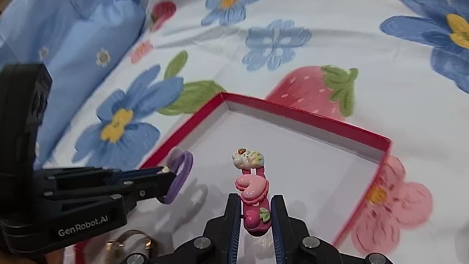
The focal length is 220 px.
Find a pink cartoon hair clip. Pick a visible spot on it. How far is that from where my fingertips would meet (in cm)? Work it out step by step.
Where the fingertips would meet: pixel (255, 204), depth: about 12.9 cm
Pink cartoon hair clip: pixel (253, 186), depth: about 13.1 cm
Forward = object depth - fingertip depth = 13.1 - 12.9 = 0.2 cm
Right of the fingertips: about -0.1 cm
Down from the fingertips: about -1.1 cm
Total distance = sqrt(forward^2 + right^2 + down^2) = sqrt(0.2^2 + (-0.1)^2 + (-1.1)^2) = 1.1 cm
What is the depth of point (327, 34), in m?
0.27
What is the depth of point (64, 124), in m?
0.43
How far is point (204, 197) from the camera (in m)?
0.21
